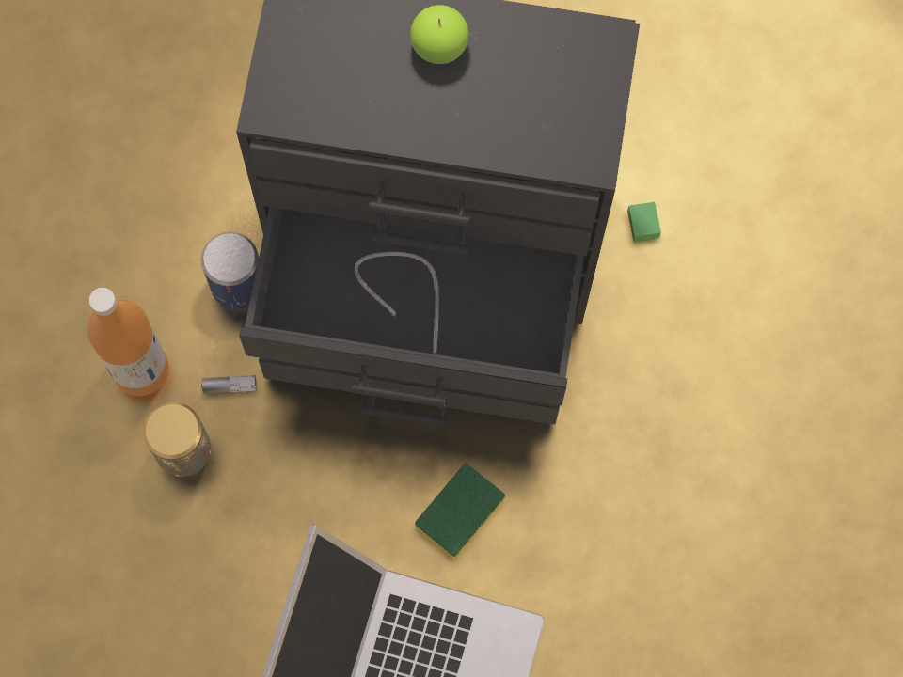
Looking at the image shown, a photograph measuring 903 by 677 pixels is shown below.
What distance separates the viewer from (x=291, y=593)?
2.243 metres

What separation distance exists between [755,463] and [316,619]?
62.1 cm

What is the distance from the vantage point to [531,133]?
207.7 cm

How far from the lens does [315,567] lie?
2.276 meters

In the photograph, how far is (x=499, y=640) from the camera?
2404mm

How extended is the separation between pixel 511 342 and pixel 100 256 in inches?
24.18

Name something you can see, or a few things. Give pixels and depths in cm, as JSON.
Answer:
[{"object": "can", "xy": [177, 439], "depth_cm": 237.6}]

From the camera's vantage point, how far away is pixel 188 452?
2375 mm

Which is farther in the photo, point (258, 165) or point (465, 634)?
point (465, 634)

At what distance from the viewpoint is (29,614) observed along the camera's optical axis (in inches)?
95.36

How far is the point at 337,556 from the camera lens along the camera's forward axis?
2317mm

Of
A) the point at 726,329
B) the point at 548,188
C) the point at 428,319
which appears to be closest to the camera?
the point at 548,188

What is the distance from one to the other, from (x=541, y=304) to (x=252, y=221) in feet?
1.547

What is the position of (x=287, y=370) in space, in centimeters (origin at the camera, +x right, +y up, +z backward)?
(-21.2, -4.2, -244.5)

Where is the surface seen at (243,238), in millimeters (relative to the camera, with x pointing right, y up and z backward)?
(-270, 130, -2453)

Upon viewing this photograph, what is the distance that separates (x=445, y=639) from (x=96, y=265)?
0.692 metres

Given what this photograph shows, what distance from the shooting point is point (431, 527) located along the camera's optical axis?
2431 mm

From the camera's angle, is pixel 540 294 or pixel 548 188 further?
pixel 540 294
